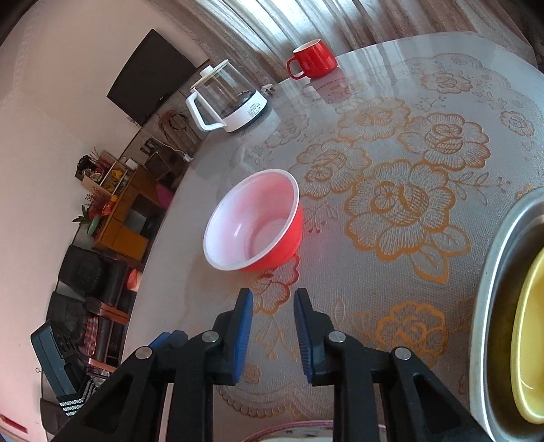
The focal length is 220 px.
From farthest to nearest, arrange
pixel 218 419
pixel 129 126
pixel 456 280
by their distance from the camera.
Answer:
pixel 129 126 > pixel 218 419 > pixel 456 280

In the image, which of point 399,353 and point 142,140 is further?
point 142,140

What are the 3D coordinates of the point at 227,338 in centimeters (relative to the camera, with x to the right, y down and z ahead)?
(-1.8, 4.6, 7.7)

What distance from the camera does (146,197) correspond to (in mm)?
2578

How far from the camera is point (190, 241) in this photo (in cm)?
36.1

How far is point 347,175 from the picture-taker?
0.777 ft

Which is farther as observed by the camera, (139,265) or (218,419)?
(139,265)

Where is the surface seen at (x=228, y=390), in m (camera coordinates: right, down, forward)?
(-0.045, 0.168, 0.170)

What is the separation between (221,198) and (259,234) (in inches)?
5.64

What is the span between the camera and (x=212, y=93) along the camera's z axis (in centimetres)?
44.7

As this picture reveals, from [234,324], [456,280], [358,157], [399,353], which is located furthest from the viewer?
[358,157]

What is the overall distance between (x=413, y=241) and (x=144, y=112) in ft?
8.27

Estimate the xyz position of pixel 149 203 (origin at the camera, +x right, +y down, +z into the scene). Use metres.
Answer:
(-1.659, -0.266, 2.669)

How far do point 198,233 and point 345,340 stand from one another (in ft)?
1.07

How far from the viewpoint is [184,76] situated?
1.55 meters

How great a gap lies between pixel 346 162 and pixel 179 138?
2272mm

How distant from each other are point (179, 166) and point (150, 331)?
234.5cm

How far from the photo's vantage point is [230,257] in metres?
0.22

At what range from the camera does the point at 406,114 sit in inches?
9.08

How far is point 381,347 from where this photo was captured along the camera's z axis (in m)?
0.12

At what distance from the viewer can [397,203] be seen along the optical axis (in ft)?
0.59

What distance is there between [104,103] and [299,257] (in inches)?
111.67

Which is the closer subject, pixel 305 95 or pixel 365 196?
pixel 365 196
